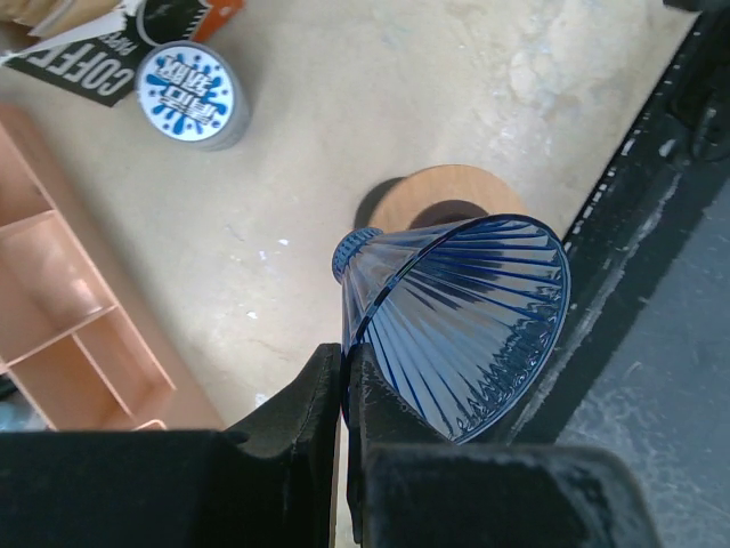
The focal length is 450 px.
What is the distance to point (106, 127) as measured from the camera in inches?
13.58

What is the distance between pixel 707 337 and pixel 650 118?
0.795ft

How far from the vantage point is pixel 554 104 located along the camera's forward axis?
1.304 feet

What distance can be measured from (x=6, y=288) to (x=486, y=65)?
0.415m

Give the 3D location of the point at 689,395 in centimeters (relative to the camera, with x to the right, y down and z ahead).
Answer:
(35.1, 13.0, 48.3)

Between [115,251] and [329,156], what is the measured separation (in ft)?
0.639

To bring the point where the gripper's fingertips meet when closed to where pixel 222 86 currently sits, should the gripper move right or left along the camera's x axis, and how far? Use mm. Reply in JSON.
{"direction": "left", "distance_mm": 89}

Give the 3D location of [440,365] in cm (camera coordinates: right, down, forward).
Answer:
(3.0, 3.7, 18.9)

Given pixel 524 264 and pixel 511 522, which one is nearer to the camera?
pixel 511 522

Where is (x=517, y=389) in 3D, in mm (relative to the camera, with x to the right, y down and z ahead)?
(59, 45, 178)

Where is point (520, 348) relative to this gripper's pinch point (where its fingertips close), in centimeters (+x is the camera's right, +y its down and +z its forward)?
(6.9, 0.4, 3.3)

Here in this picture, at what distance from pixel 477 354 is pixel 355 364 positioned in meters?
0.085

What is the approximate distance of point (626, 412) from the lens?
0.475 meters

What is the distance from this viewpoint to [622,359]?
45.9cm

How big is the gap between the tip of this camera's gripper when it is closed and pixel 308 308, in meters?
0.259

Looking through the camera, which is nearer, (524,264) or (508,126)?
(524,264)

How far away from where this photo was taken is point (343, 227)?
1.286 ft

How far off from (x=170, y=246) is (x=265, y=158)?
0.357ft

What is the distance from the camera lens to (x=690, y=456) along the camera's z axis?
50.1 cm

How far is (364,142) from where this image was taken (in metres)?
0.379

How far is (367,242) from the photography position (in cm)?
18.8

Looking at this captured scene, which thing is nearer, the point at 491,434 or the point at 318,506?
the point at 318,506

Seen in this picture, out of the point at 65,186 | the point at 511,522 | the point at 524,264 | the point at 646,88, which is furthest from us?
the point at 646,88

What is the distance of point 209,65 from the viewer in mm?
285

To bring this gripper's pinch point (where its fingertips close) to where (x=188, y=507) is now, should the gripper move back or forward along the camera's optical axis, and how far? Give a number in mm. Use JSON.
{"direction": "back", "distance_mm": 117}

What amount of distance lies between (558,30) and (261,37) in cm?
25.4

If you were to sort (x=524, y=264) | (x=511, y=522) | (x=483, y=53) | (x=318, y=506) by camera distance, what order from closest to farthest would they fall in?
1. (x=511, y=522)
2. (x=318, y=506)
3. (x=524, y=264)
4. (x=483, y=53)
